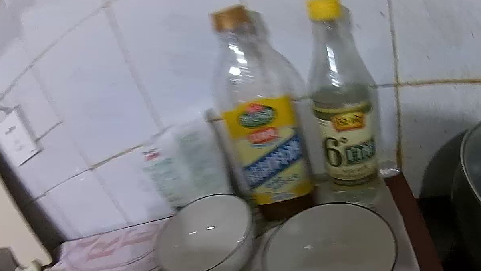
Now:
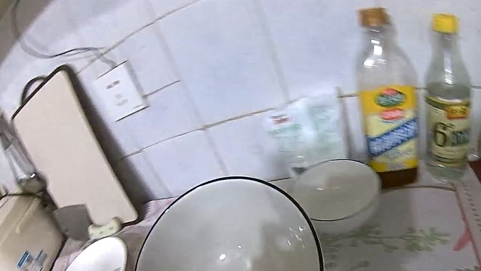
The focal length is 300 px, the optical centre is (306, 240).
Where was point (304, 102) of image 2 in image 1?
[172, 133]
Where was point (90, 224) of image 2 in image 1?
[16, 266]
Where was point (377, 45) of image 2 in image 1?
[239, 53]
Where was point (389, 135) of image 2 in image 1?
[265, 161]
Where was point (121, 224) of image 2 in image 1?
[41, 267]
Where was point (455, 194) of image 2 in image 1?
hidden
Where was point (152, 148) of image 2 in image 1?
[55, 191]
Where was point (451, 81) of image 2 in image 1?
[338, 82]
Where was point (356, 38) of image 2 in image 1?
[222, 47]
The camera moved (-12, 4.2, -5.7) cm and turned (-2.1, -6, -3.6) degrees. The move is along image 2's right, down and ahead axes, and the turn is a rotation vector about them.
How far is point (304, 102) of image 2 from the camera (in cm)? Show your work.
In image 1: (172, 133)
Lens distortion: too large to triangulate
Depth by eye ≈ 40.2 cm
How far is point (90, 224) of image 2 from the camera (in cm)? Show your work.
In image 1: (16, 266)
Lens distortion: too large to triangulate
Depth by eye ≈ 57.8 cm
